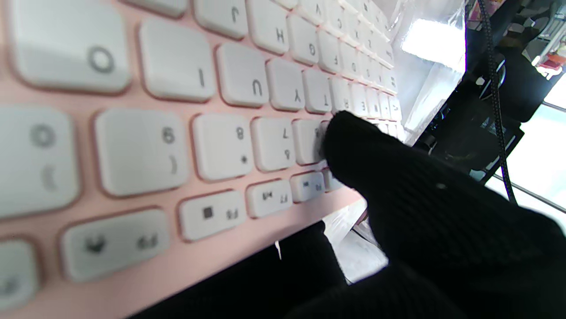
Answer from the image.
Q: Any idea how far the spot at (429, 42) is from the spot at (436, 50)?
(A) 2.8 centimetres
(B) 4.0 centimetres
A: (B)
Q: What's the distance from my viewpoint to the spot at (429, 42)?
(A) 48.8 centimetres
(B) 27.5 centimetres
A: (B)
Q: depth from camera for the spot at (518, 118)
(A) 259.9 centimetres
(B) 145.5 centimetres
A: (B)
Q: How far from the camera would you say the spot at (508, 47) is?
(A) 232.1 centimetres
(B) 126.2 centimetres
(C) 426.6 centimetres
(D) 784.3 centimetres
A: (B)
